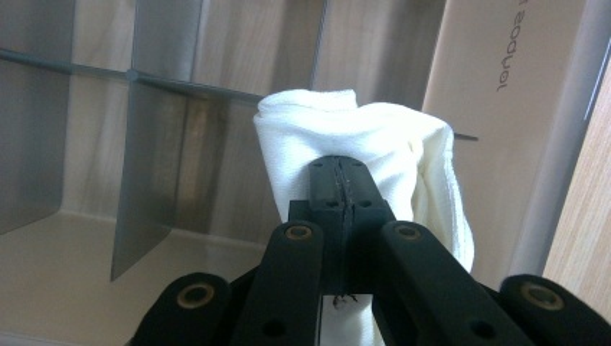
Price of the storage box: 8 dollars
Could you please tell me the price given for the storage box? The storage box is priced at 8 dollars.
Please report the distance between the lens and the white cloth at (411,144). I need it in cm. 11.0 centimeters
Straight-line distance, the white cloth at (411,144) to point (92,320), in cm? 11.6 centimeters
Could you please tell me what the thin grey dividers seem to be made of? Translucent plastic, it seems
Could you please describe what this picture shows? A black robot gripper is holding a folded white cloth above a box with translucent grey dividers, with wood-grain surfaces visible around it.
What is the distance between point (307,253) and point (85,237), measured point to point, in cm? 12.6 centimeters
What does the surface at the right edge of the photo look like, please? Light wood grain
